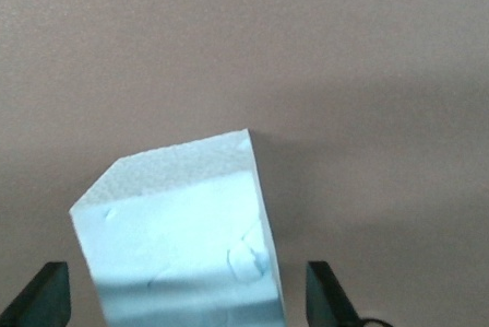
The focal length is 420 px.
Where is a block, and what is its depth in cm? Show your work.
Position in the image: (174, 231)
Opposite edges: (91, 277), (270, 237)
Apparent size = sqrt((270 - 91)^2 + (277 - 237)^2) = 183 px
Physical size ≈ 5.5 cm
Distance = focal length * physical size / apparent size = 420 * 5.5 / 183 = 12.6 cm
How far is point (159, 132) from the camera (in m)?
0.18
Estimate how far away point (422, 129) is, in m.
0.18
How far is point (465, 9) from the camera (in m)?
0.17
